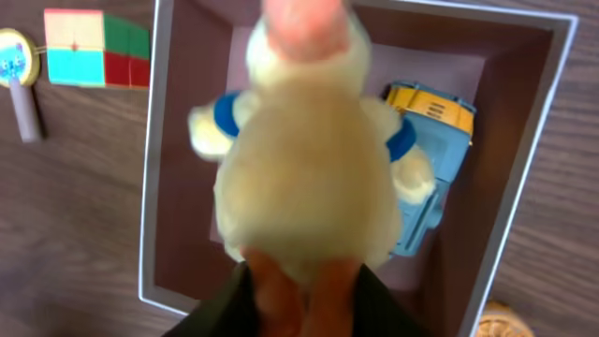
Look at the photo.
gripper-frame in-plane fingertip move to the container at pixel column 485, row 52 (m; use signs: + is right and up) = (0.121, 0.058)
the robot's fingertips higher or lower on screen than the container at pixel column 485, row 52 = lower
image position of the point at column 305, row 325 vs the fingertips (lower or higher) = lower
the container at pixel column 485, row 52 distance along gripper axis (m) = 0.136
